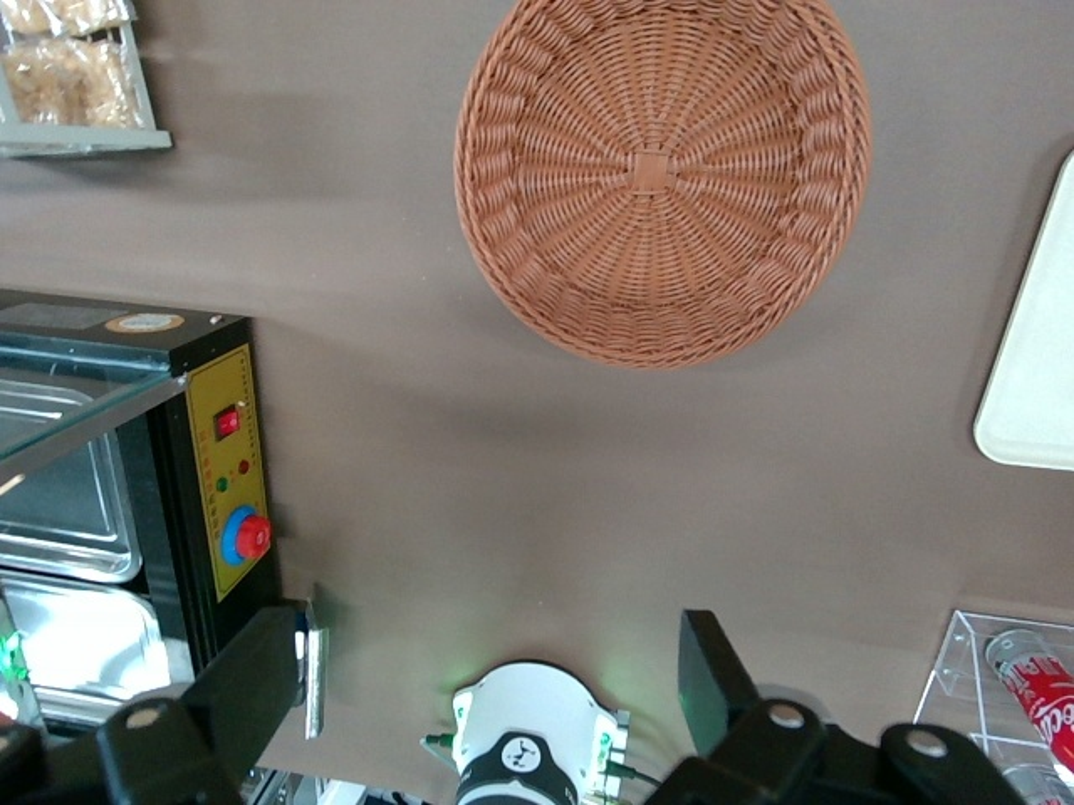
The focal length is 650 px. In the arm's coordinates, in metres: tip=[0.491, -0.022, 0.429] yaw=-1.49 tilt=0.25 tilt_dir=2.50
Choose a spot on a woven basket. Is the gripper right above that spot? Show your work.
Woven basket: pixel (662, 158)
Going straight down, the gripper lands at: (605, 304)
Error right in the image ~ 0.041 m
Error up in the image ~ 0.114 m
Image right, in the arm's axes = (cos(yaw), sin(yaw)) = (cos(-1.49), sin(-1.49)) = (0.081, -0.997)
Image up, in the arm's axes = (-sin(yaw), cos(yaw)) = (0.997, 0.081)
Move = error right * image right + error up * image up = 0.041 * (0.081, -0.997) + 0.114 * (0.997, 0.081) = (0.117, -0.032) m
Target = tip + move = (0.491, -0.022) + (0.117, -0.032) = (0.608, -0.054) m
Distance to move = sqrt(0.117**2 + (-0.032)**2) = 0.121 m
Lined up (within 0.02 m)? 0.121 >= 0.02, so no
